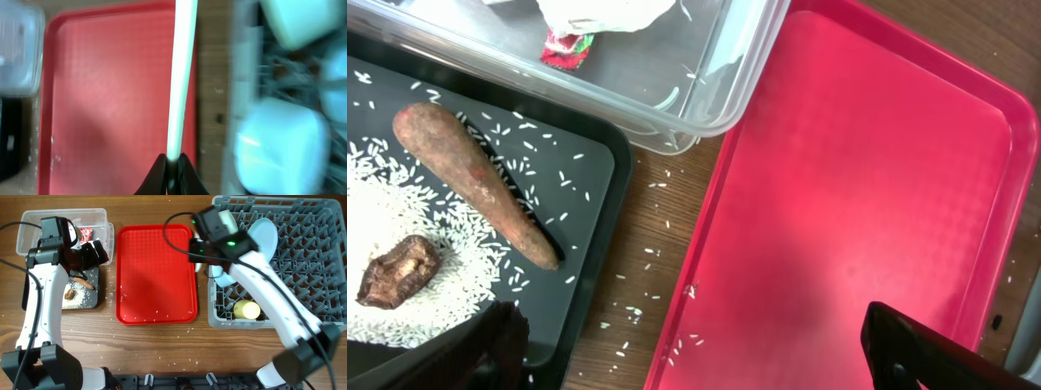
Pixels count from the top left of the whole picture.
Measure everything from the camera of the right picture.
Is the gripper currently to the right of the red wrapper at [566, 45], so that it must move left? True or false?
true
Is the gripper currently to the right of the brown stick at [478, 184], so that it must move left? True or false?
true
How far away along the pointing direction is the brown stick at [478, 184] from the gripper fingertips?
0.118 meters from the fingertips.
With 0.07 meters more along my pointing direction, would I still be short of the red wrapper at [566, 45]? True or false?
true
